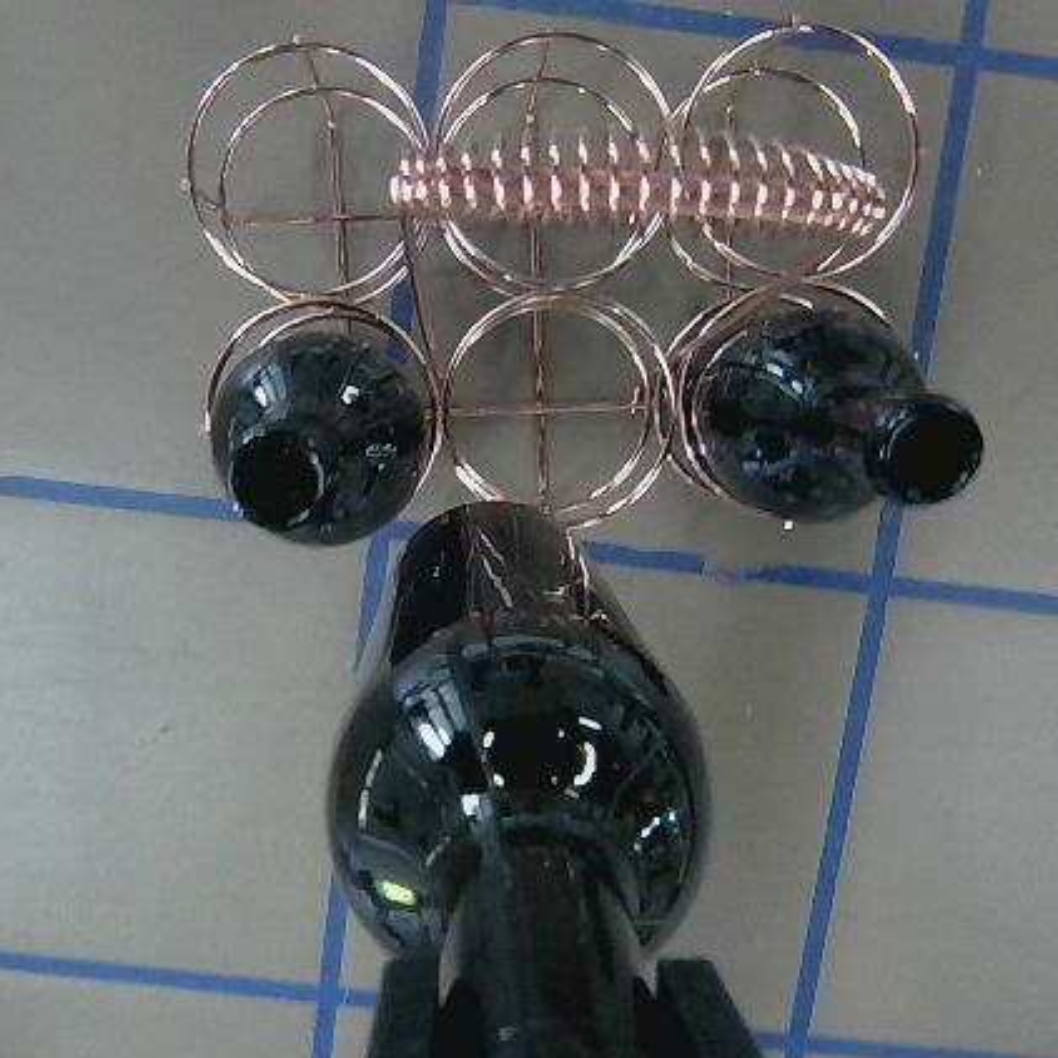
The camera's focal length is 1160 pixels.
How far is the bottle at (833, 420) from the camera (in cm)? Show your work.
Actual size ≈ 6.5 cm
Opposite edges: (815, 311), (848, 512)
Apparent size = √((848 − 815)² + (512 − 311)²) = 204 px
Distance from the camera = focal length × actual size / apparent size = 1160 × 6.5 / 204 = 37.0 cm
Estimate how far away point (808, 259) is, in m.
0.519
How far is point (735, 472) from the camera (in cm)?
38.7
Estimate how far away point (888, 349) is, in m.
0.361
